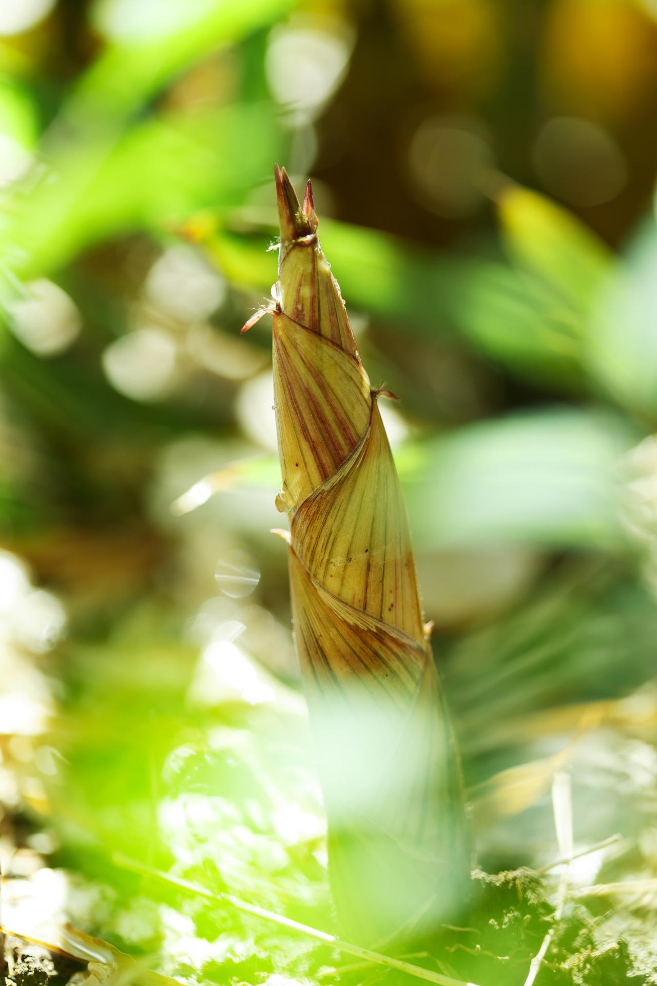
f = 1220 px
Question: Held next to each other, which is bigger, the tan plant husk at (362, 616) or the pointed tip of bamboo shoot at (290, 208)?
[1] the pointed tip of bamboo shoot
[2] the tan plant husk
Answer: [2]

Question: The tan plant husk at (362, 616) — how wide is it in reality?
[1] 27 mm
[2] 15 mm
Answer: [1]

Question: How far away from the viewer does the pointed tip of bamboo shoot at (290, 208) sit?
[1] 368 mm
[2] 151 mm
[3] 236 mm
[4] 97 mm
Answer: [3]

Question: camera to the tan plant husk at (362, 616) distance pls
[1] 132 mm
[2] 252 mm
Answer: [2]

